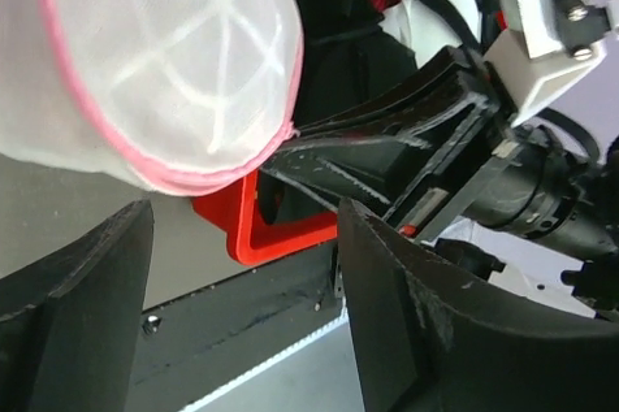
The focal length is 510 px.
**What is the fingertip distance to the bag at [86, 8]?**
9.6 cm

